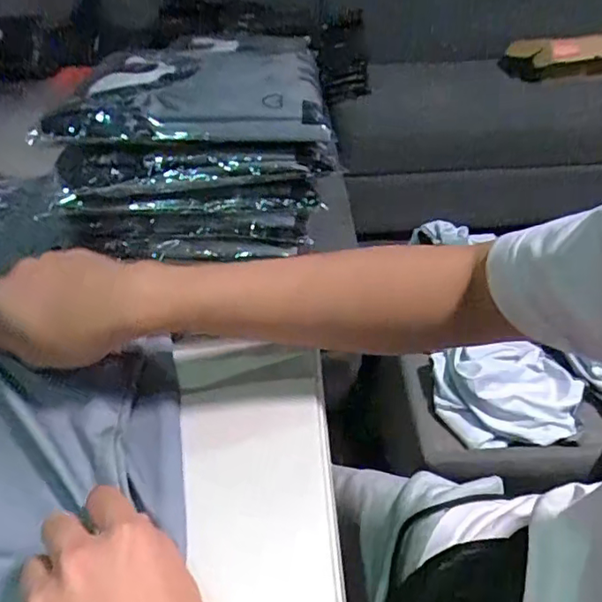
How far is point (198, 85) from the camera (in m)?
0.45
